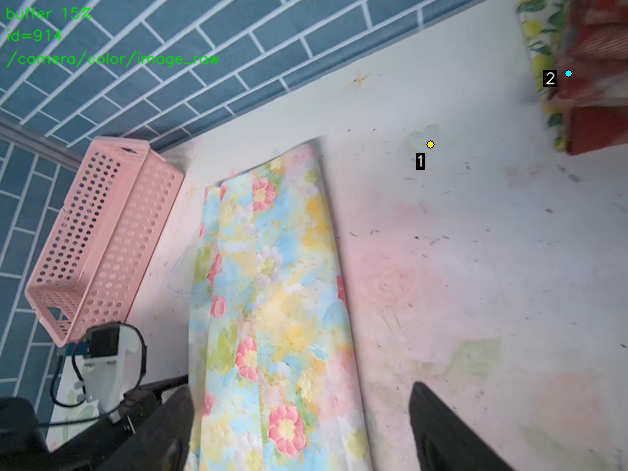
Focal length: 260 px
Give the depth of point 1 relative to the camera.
About 12.3 inches.

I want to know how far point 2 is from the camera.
Depth: 9.0 inches.

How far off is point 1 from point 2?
Straight line: 4.4 inches.

